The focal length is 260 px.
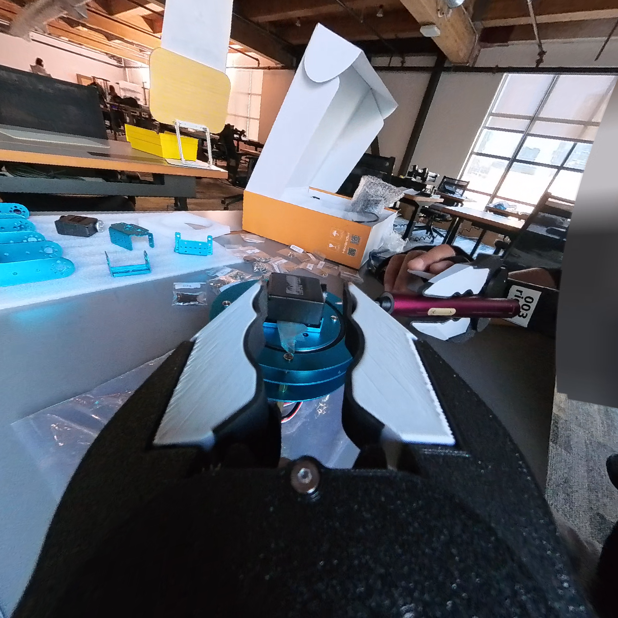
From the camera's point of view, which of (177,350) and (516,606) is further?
(177,350)

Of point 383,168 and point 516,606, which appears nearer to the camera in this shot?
point 516,606

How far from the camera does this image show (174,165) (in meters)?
1.107

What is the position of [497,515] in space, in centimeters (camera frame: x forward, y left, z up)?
(4.9, -3.6, -3.9)

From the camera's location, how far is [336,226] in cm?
49.8

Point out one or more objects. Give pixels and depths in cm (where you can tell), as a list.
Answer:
- white foam sheet (160, 264): 37.7 cm
- clear plastic bag (67, 428)
- black servo (296, 297): 15.6 cm
- grey table (83, 334): 24.3 cm
- open orange-and-white box (301, 227): 53.1 cm

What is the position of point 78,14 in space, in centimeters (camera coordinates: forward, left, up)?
(483.4, 429.9, 548.7)

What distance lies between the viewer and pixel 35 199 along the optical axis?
1.146m

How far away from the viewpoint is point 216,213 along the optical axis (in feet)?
2.191

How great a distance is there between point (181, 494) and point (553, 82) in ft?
23.009

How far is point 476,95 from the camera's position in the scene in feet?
16.153

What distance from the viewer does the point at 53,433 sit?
0.552 feet

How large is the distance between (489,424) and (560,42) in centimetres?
701.5

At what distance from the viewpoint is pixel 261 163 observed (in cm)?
51.5

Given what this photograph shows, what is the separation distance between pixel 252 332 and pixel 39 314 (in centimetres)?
28.7

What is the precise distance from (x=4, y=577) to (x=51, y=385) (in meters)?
0.117

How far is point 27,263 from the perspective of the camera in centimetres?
27.4

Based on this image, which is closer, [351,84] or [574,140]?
[351,84]
